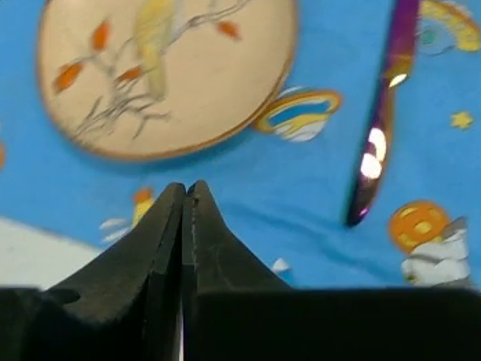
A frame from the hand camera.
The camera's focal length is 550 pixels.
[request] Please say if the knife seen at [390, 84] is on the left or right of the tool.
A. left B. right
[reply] B.
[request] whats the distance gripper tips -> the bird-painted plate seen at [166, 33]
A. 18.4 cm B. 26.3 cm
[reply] B.
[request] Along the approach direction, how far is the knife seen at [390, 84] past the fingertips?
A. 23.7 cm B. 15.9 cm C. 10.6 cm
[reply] B.
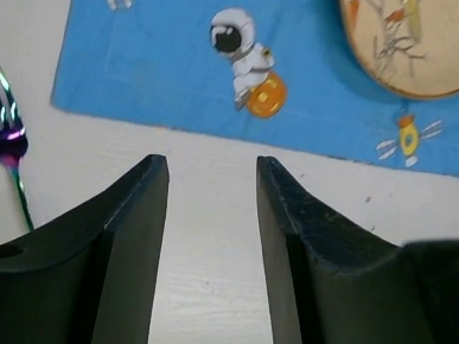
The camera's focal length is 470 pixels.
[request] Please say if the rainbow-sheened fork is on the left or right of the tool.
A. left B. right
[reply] A.
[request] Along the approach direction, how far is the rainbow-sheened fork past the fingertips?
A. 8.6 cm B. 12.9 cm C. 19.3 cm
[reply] A.
